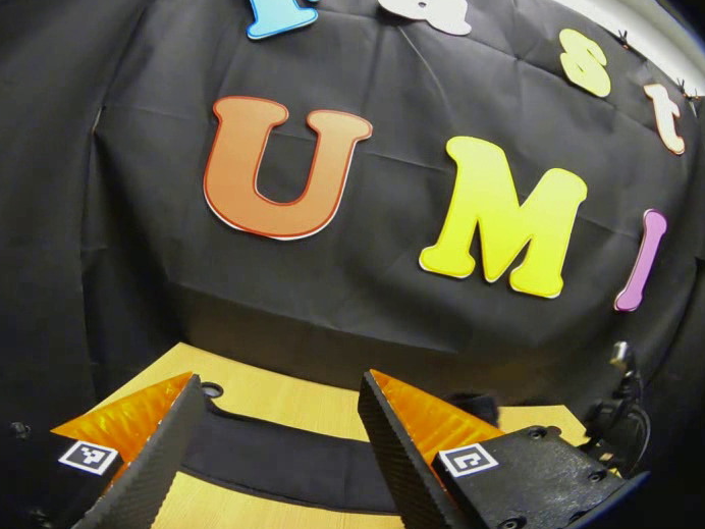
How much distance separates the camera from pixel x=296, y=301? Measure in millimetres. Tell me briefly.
Seen from the camera, pixel x=296, y=301 lies at a depth of 715 millimetres.
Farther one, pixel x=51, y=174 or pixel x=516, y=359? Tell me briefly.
Given pixel x=51, y=174 and pixel x=516, y=359, the farther one from the lens is pixel x=516, y=359.
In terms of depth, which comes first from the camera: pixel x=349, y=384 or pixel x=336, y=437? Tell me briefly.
The nearer to the camera, of pixel x=349, y=384 and pixel x=336, y=437, is pixel x=336, y=437.
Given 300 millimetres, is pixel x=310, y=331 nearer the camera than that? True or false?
False
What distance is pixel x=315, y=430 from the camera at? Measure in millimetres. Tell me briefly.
Seen from the camera, pixel x=315, y=430 lies at a depth of 650 millimetres.
